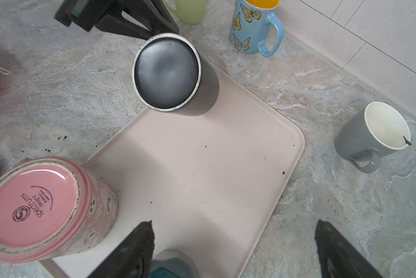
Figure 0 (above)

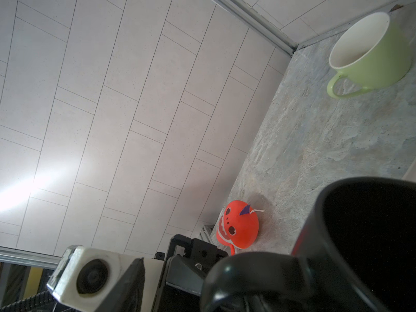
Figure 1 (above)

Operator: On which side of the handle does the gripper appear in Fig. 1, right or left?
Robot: left
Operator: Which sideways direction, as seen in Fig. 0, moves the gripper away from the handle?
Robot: left
